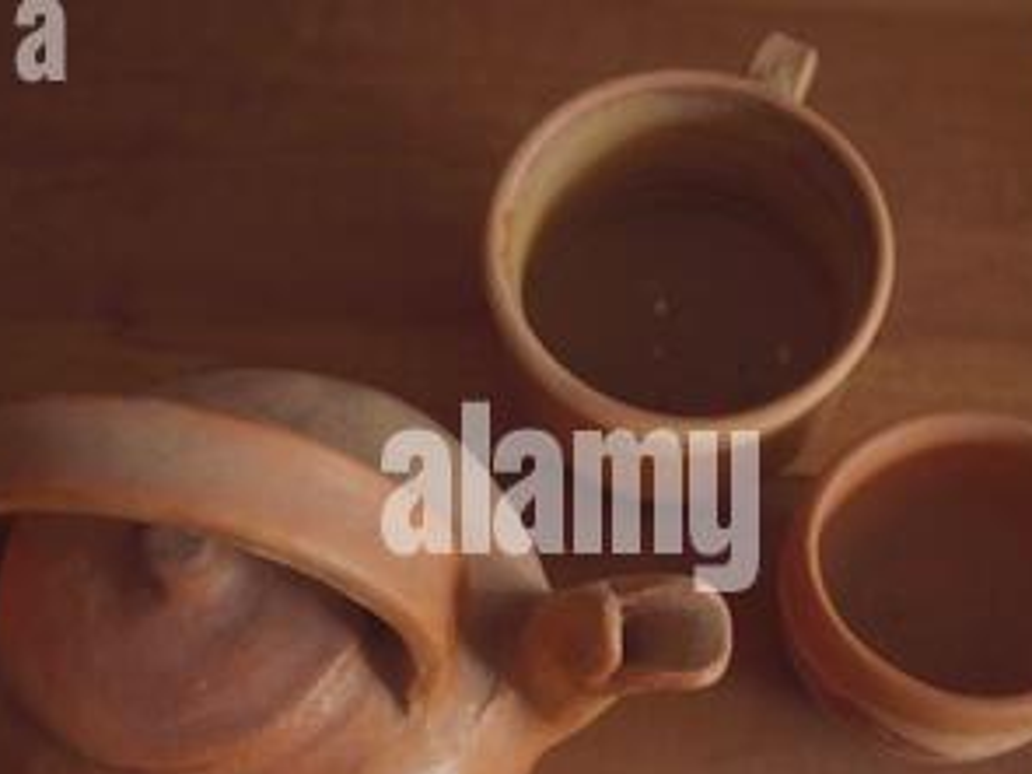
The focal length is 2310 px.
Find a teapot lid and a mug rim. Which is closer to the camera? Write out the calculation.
Teapot lid: at (169, 642), depth: about 47.2 cm
Mug rim: at (617, 404), depth: about 54.8 cm
Compare the depths: 47.2 < 54.8
Answer: teapot lid
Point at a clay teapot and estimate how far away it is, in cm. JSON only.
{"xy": [236, 660], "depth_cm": 47.5}
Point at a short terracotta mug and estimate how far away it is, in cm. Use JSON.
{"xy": [981, 590], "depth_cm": 59.9}
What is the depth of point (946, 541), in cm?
60.5
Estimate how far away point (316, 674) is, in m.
0.480
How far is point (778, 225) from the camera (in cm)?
61.3
